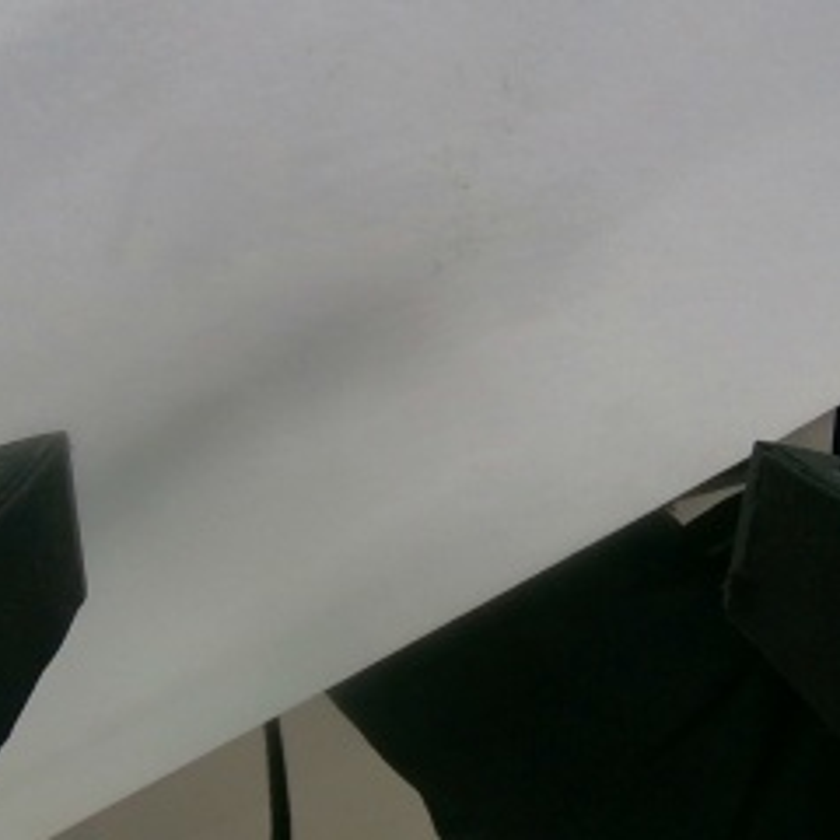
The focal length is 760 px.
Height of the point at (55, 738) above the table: 0.0 cm
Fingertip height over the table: 5.5 cm
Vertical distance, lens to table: 15.9 cm
